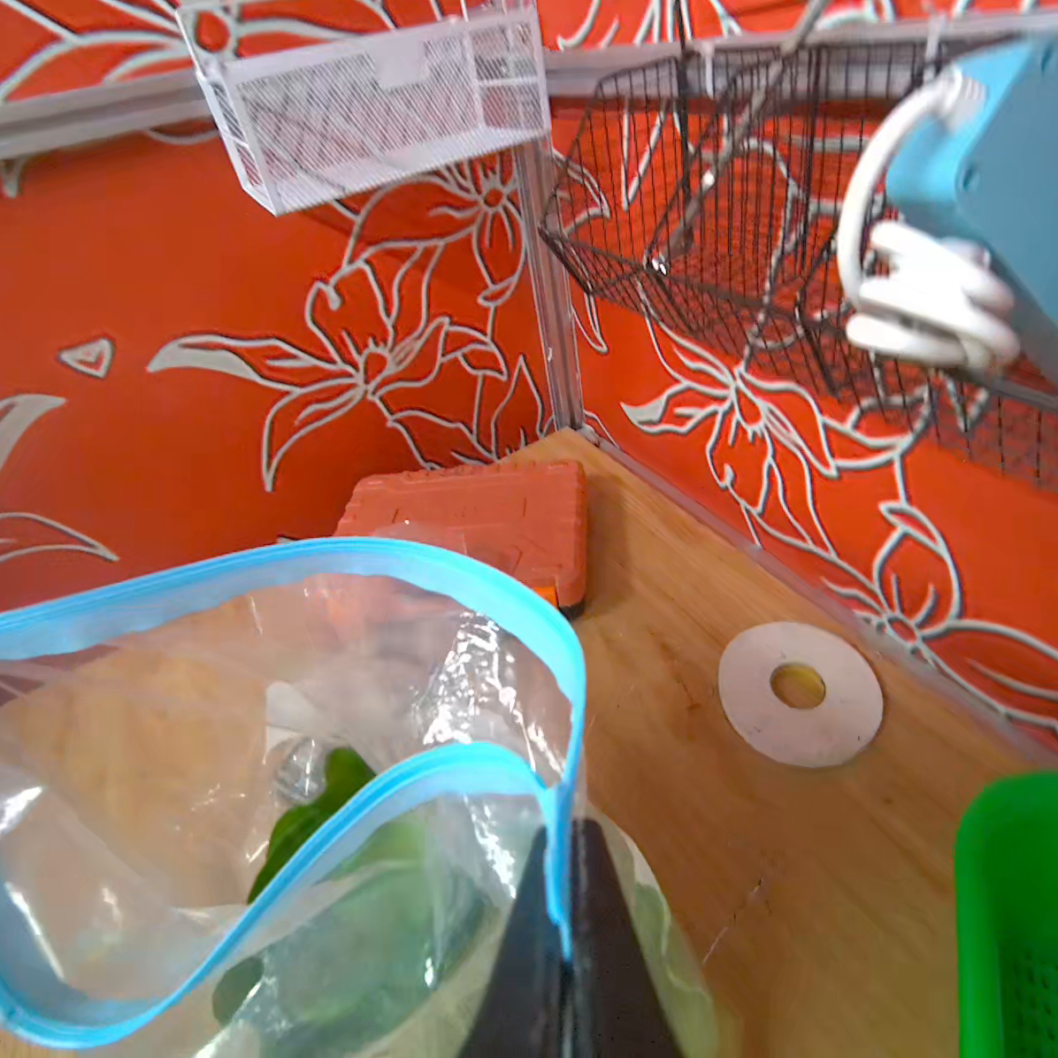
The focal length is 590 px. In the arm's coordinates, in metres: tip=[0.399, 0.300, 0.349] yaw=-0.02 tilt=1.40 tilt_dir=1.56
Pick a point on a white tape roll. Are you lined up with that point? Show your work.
White tape roll: pixel (820, 735)
Where the gripper would land if it went straight down: below the image
Error right in the image ~ 0.156 m
Error up in the image ~ 0.222 m
Image right, in the arm's axes = (cos(yaw), sin(yaw)) = (cos(-0.02), sin(-0.02)) = (1.000, -0.020)
Image up, in the arm's axes = (-sin(yaw), cos(yaw)) = (0.020, 1.000)
Move = error right * image right + error up * image up = 0.156 * (1.000, -0.020) + 0.222 * (0.020, 1.000) = (0.160, 0.219) m
New position = tip + move = (0.399, 0.300) + (0.160, 0.219) = (0.559, 0.519) m
Distance to move = sqrt(0.160**2 + 0.219**2) = 0.271 m
Lined up (within 0.02 m)? 0.271 >= 0.02, so no
